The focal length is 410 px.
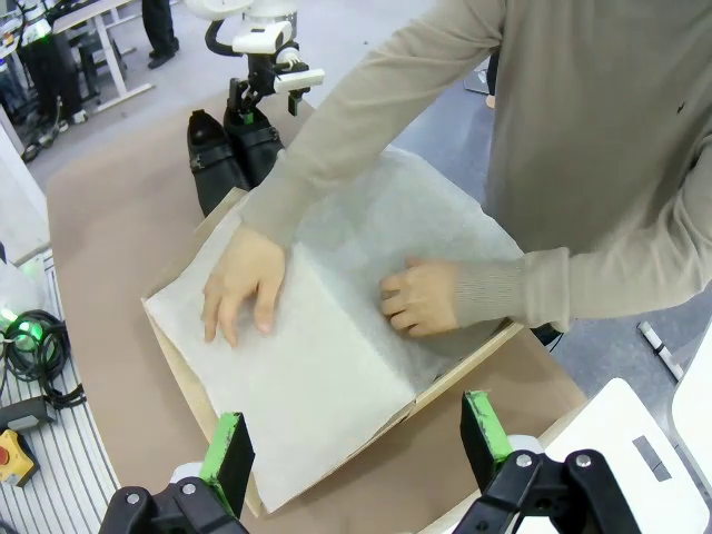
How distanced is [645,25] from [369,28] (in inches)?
102.75

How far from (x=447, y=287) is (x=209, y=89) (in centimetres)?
211.6

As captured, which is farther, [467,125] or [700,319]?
[467,125]

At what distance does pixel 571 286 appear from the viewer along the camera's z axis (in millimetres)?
359

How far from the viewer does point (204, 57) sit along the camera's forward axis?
7.325 feet

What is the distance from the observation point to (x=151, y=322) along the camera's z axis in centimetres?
53.8

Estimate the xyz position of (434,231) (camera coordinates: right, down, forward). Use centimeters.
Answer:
(10.6, -6.0, 50.0)

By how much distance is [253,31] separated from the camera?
1.604 ft

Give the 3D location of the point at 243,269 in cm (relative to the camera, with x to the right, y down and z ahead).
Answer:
(-11.5, -1.1, 42.6)

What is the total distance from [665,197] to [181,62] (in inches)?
107.45

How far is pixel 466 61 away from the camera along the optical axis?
1.319 ft

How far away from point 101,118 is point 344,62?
1530 millimetres

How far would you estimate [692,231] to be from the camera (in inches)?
11.45

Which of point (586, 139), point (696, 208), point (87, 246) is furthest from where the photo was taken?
point (87, 246)

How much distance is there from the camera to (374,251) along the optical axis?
1.646ft

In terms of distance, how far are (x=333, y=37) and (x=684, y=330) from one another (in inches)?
101.87

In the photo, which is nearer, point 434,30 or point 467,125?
point 434,30

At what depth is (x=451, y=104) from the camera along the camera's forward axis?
2012 millimetres

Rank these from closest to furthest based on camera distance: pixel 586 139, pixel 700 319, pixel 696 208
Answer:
pixel 696 208, pixel 586 139, pixel 700 319

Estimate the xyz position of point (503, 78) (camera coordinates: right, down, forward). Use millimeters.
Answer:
(186, -244, 428)

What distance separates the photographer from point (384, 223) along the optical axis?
0.516 m

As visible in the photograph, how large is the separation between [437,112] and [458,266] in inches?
71.54

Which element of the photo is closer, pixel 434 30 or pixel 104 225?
pixel 434 30
